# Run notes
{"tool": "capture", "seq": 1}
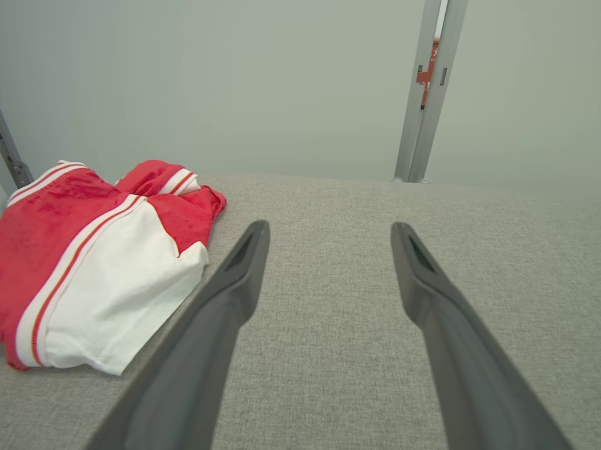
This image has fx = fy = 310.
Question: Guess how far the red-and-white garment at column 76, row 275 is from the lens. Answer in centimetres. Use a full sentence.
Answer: Seen from the camera, the red-and-white garment at column 76, row 275 lies at a depth of 21.9 cm.

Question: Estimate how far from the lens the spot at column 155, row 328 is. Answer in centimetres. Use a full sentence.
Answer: In camera coordinates, the spot at column 155, row 328 has a depth of 22.0 cm.

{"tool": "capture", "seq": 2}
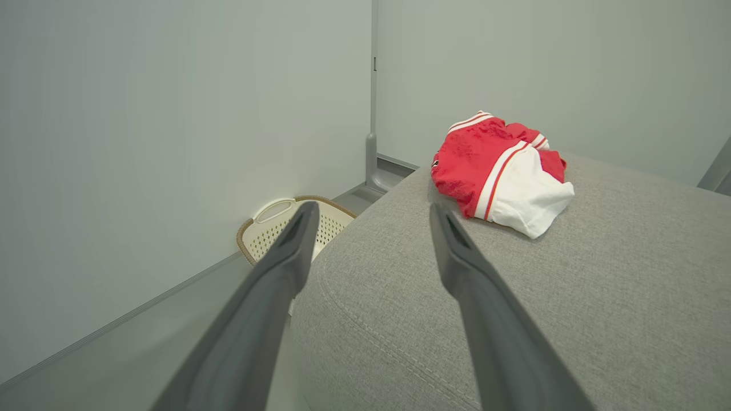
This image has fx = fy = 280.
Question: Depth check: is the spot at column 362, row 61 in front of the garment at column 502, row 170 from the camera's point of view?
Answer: No

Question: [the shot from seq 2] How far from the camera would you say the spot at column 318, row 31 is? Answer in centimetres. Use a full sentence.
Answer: The camera depth at the spot at column 318, row 31 is 60.5 cm.

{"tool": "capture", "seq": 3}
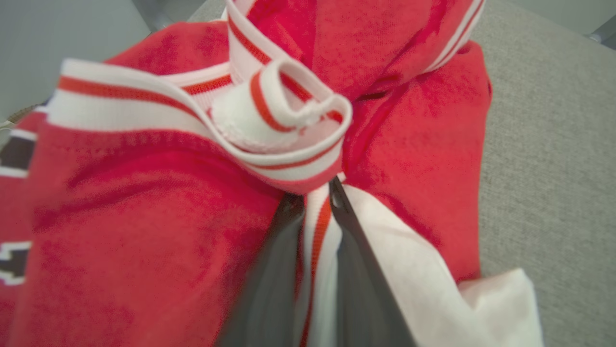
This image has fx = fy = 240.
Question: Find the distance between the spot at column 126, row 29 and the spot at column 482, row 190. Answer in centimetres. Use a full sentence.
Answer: A straight line from the spot at column 126, row 29 to the spot at column 482, row 190 would be 59.8 cm long.

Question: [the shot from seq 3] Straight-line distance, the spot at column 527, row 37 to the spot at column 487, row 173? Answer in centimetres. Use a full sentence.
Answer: The actual distance between the spot at column 527, row 37 and the spot at column 487, row 173 is close to 11.7 cm.

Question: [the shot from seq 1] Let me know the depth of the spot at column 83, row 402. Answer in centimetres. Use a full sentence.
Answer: Seen from the camera, the spot at column 83, row 402 lies at a depth of 18.9 cm.

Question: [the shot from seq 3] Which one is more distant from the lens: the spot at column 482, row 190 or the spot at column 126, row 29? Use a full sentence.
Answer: Comparing the spot at column 126, row 29 and the spot at column 482, row 190, the more distant object is the spot at column 126, row 29.

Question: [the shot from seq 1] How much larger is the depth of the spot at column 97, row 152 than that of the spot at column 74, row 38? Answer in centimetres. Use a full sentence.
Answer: The depth gap between the spot at column 74, row 38 and the farther spot at column 97, row 152 is 14.3 cm.

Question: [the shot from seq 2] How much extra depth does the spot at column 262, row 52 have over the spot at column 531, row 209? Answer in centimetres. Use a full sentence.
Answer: From the camera, the spot at column 262, row 52 is more distant than the spot at column 531, row 209 by 23.9 cm.

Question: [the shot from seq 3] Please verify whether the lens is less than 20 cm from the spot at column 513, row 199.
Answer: Yes

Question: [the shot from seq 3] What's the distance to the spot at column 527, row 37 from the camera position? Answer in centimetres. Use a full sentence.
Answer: Along the camera's viewing axis, the spot at column 527, row 37 is 15.2 cm out.

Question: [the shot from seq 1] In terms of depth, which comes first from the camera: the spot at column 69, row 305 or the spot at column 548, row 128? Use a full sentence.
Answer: Between the spot at column 69, row 305 and the spot at column 548, row 128, the lens is nearest to the spot at column 69, row 305.

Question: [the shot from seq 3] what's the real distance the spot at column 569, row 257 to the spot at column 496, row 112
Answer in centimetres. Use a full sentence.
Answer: Taking depth into account, the spot at column 569, row 257 and the spot at column 496, row 112 are 7.6 cm apart.

